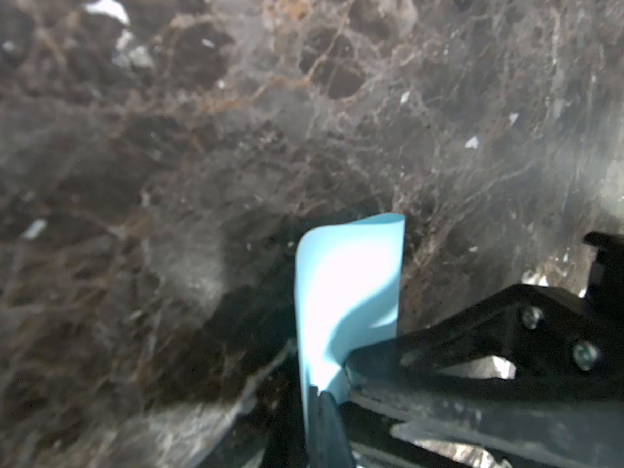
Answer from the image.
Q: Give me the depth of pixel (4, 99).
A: roughly 2.0 inches
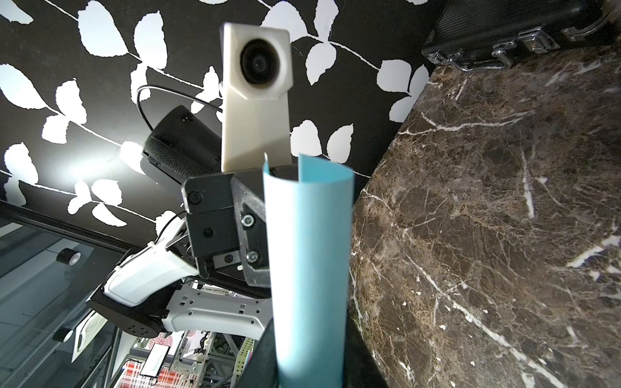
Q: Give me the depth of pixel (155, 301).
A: roughly 13.9 inches
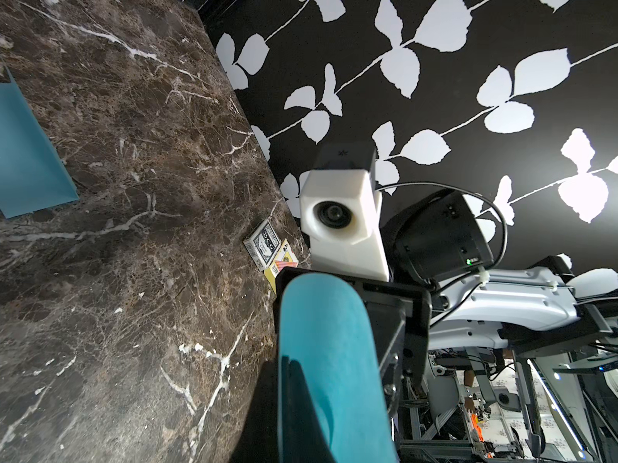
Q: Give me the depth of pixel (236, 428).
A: roughly 13.6 inches
